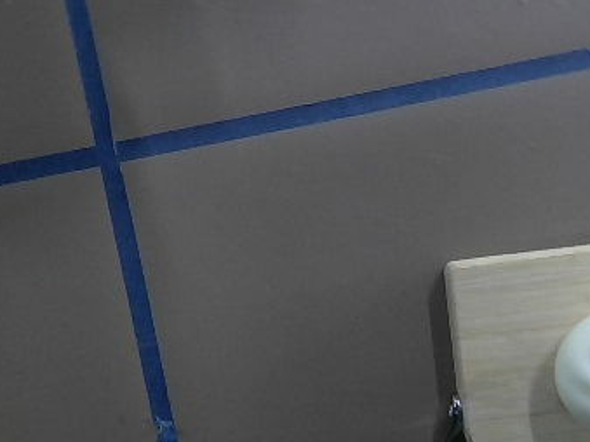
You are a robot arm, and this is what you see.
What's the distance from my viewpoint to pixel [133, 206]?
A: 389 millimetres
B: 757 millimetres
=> A
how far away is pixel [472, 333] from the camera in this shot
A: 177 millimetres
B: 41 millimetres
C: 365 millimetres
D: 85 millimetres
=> C
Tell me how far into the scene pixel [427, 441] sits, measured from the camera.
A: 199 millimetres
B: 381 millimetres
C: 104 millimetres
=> B
